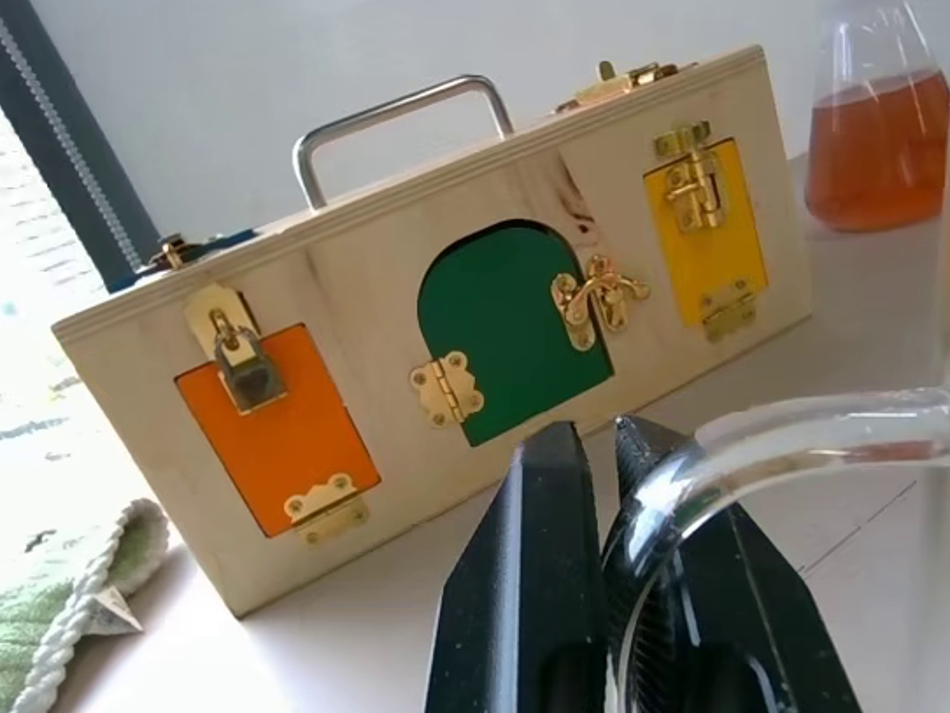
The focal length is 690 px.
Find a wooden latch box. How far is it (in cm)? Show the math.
Location: (474, 386)
Edges: (130, 451), (774, 112)
Apparent size = √((774 − 130)² + (451 − 112)²) = 728 px
Real size ≈ 29.8 cm
Depth = focal length × real size / apparent size = 690 × 29.8 / 728 = 28.2 cm
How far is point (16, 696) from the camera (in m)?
0.250
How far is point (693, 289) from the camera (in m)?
0.315
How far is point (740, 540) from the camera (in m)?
0.069
